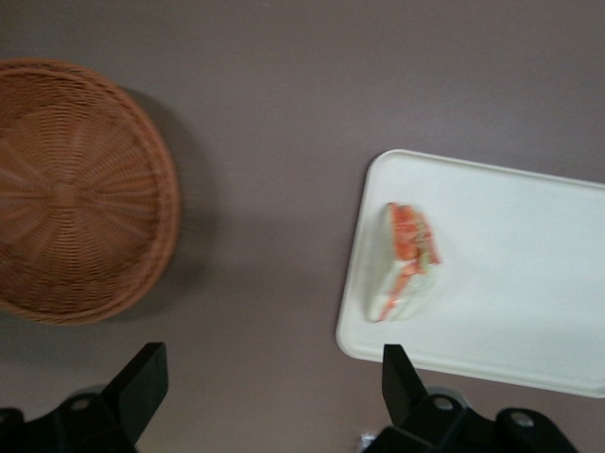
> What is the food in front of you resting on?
A white rectangular tray
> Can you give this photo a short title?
Basket and sandwich from above
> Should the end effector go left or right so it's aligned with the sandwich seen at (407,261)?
right
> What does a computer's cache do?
A cache keeps recently or often used data close at hand so it can be reached faster.
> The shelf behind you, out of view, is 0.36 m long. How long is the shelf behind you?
The shelf behind you is 0.36 m long.
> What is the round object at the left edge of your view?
A brown wicker bowl-like basket
